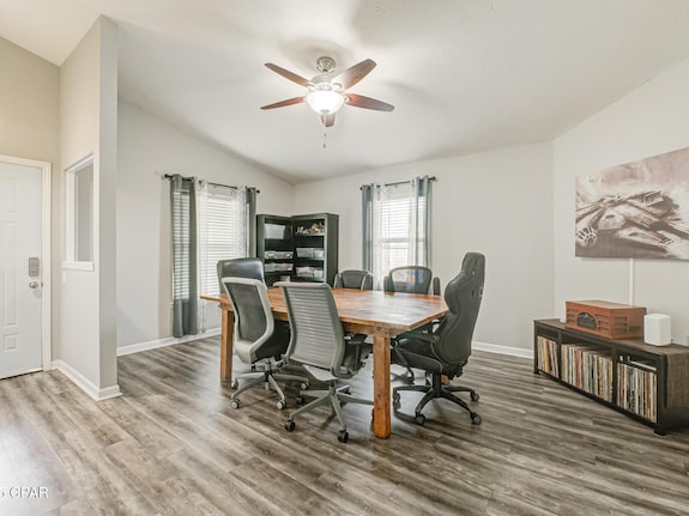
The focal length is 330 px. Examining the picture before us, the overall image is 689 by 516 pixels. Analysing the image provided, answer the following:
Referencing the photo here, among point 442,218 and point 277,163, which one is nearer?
point 442,218

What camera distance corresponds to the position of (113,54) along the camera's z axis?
110 inches

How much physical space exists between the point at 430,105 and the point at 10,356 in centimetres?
474

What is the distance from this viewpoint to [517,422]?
2.37 metres

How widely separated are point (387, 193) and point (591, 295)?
2.71 m

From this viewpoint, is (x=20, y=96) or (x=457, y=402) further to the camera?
(x=20, y=96)

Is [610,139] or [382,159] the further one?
[382,159]

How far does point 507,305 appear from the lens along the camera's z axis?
396 cm

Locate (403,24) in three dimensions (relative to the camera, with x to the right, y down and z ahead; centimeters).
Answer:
(40, -160, 228)

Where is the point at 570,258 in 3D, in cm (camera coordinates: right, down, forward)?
(234, 0, 343)

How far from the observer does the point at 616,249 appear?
114 inches

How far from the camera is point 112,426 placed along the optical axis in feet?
7.57

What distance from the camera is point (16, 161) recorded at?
3.23 m

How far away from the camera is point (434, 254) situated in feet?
14.5

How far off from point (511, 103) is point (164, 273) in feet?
14.4

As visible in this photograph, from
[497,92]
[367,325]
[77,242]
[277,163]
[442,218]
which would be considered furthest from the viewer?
[277,163]

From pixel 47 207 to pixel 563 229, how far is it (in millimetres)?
5360

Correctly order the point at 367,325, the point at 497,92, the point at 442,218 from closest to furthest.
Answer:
the point at 367,325
the point at 497,92
the point at 442,218

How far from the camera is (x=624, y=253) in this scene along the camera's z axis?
9.27ft

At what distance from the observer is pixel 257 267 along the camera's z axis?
3.66 m

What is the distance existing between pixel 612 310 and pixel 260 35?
3.49 m

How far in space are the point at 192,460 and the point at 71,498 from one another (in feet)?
1.79

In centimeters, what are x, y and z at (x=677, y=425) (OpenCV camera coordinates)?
(222, 112, 222)
